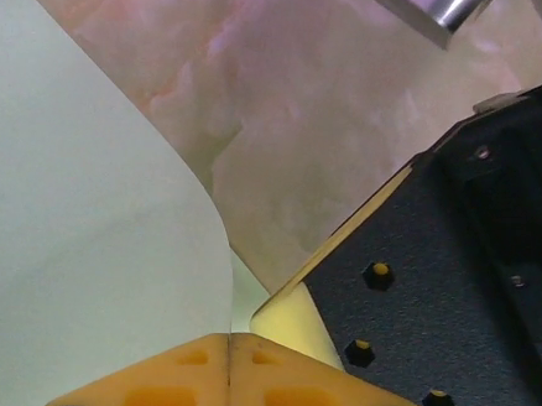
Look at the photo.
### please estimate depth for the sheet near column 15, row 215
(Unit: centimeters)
12.9 cm

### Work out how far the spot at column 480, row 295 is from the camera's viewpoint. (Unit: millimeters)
92 mm

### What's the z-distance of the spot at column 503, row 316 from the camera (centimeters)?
9.3 cm

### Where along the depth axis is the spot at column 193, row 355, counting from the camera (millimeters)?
82 mm

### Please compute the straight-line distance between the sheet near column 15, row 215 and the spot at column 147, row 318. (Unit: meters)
0.048 m

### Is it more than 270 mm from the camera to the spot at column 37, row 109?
no

